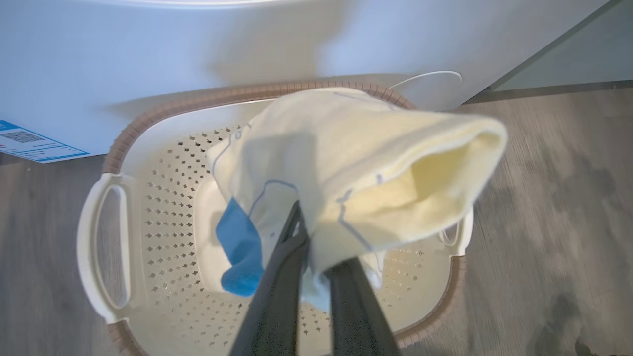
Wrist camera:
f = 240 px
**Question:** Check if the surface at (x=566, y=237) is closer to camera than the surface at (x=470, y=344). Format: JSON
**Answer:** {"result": false}

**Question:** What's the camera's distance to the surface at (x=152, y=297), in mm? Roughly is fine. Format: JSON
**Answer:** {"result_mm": 238}

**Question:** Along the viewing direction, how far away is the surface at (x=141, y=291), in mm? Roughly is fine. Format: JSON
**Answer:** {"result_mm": 229}

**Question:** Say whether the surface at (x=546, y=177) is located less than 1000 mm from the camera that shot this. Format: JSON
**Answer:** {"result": true}

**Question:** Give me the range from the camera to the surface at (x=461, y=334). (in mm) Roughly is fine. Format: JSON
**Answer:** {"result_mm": 354}

